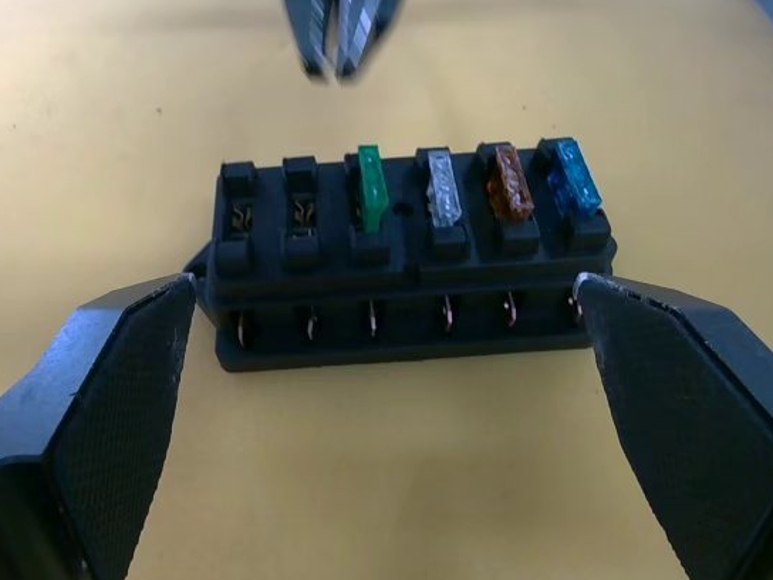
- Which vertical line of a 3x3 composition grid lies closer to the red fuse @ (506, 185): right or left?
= right
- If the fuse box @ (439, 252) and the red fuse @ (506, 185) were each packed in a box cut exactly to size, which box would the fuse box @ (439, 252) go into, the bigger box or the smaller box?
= the bigger box
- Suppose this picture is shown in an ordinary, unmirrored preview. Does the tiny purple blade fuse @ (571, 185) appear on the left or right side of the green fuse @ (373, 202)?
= right
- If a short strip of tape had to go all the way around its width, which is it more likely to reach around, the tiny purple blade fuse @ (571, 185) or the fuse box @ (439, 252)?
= the tiny purple blade fuse
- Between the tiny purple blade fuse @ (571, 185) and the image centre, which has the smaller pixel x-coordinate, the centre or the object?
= the centre
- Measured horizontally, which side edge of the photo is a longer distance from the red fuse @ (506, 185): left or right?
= left
